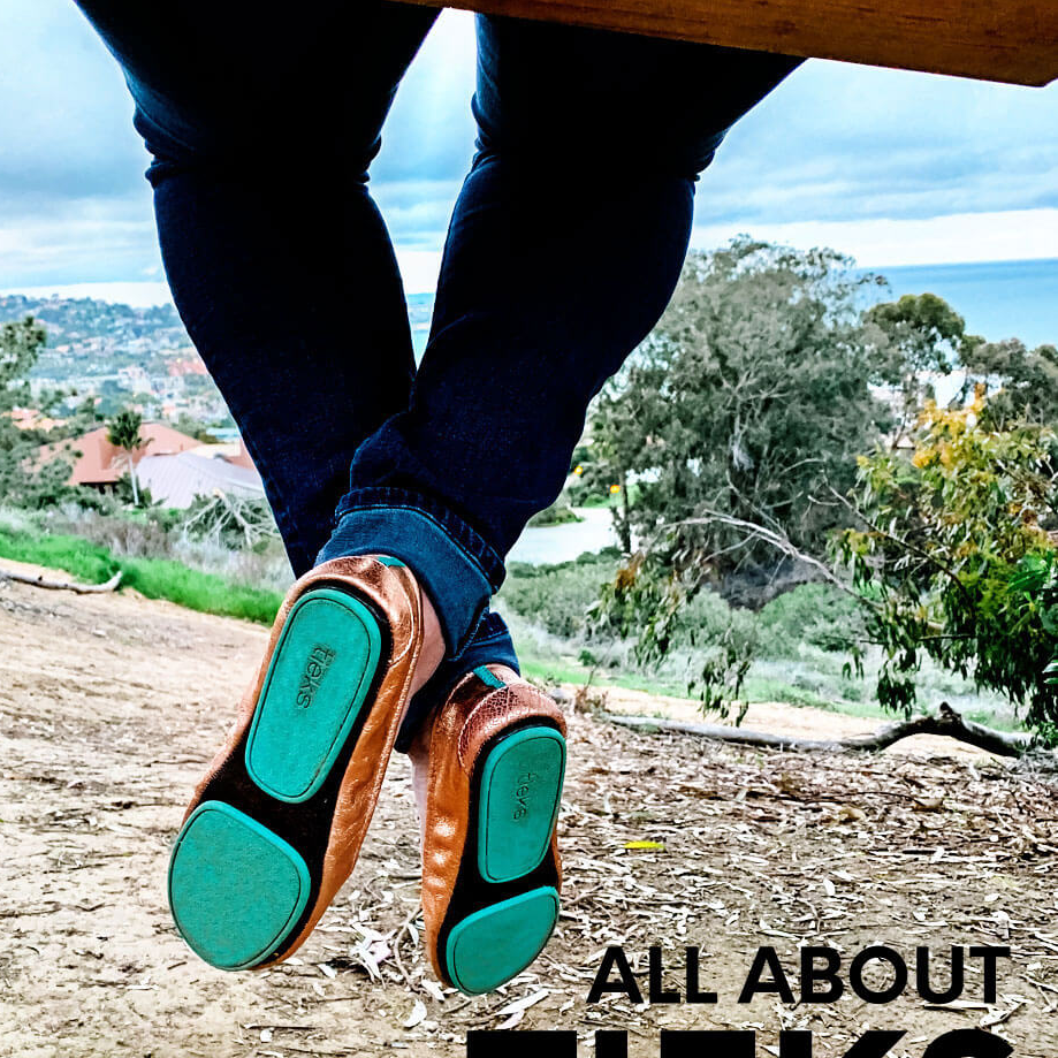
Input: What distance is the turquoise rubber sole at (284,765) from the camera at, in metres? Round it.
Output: 1.11 m
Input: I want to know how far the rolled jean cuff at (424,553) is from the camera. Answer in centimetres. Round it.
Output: 111 cm
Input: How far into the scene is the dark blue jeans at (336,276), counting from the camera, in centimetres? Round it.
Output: 120 cm
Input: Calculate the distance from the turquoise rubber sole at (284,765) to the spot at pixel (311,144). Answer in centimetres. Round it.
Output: 38 cm
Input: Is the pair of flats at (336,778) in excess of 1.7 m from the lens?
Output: no
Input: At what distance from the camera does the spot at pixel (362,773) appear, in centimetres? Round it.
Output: 112 cm
